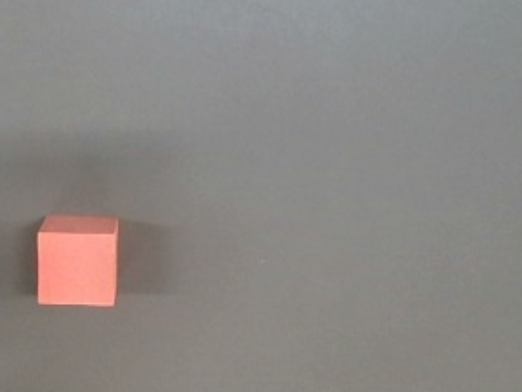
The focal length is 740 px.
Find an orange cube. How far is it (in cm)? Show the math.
Position in the image: (79, 246)
Edges: (78, 215), (78, 303)
Size in the image = 303 - 215 = 88 px
Actual size ≈ 7.2 cm
Depth = focal length · actual size / size in the image = 740 · 7.2 / 88 = 60.5 cm
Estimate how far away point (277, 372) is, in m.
0.664
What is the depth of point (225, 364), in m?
0.664
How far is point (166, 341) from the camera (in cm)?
66.1
